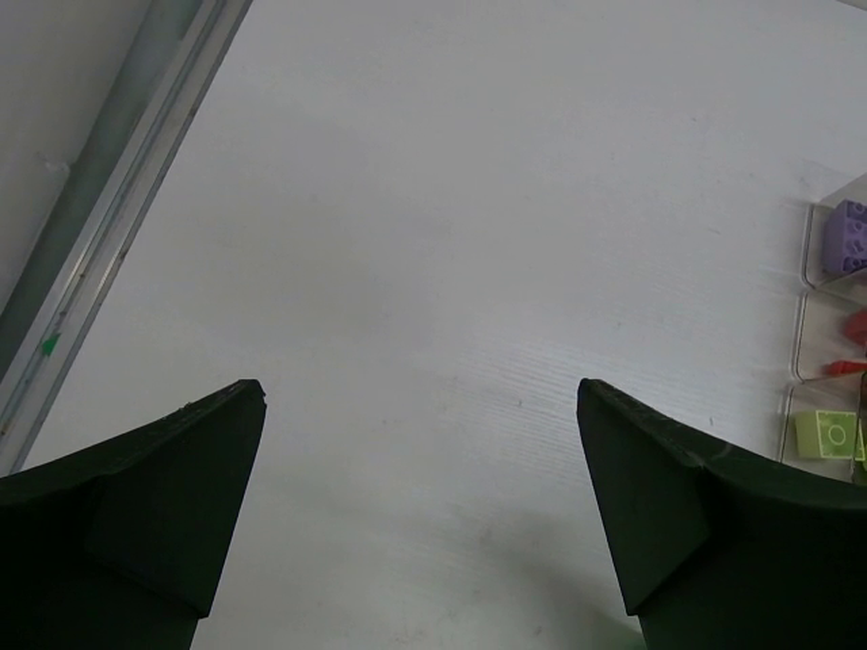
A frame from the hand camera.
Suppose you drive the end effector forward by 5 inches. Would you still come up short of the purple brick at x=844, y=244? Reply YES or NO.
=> YES
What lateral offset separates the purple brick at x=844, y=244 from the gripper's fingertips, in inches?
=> 12 inches right
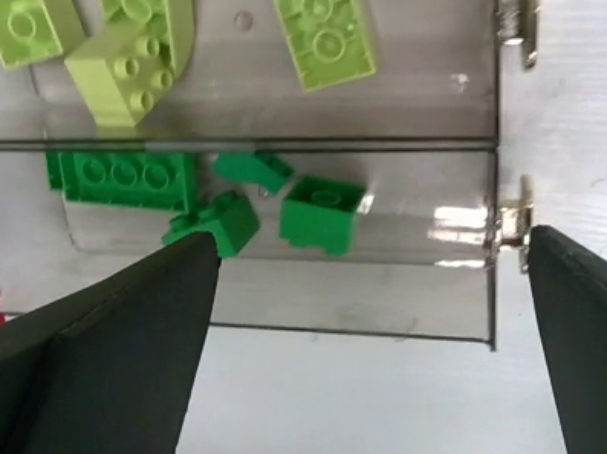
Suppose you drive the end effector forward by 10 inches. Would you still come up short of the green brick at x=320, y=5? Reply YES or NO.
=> NO
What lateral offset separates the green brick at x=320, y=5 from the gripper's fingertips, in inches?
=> 1 inch left
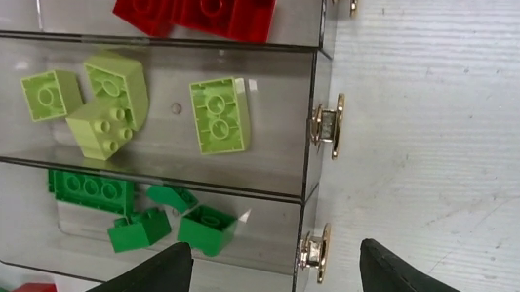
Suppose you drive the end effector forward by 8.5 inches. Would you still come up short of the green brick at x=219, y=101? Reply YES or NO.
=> NO
